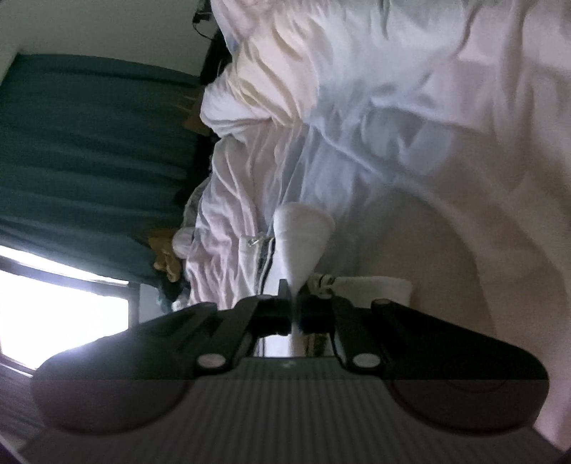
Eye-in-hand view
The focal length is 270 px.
Are the camera and pixel (494, 280) separated by more than 8.5 inches? True or false?
Answer: False
Estimate the real-world distance between pixel (417, 155) and pixel (121, 140). Round it. Don't use digits.
Answer: Seventy-two inches
pixel (136, 237) vs pixel (205, 272), which is further away
Answer: Pixel (136, 237)
Give me the depth of pixel (417, 155). Round it. Don't use digits.
Answer: Seven inches
How much farther from the camera is pixel (121, 140) than pixel (423, 387)? Round it. Don't use digits.
Answer: Fifty-five inches
How far away does pixel (147, 261) sit from the point where this was shot? Round it. Don't use digits.
Answer: Fifty-five inches
Measure pixel (423, 387) to pixel (147, 261), straight line. Round it. Don't use digits.
Answer: Sixty-four inches
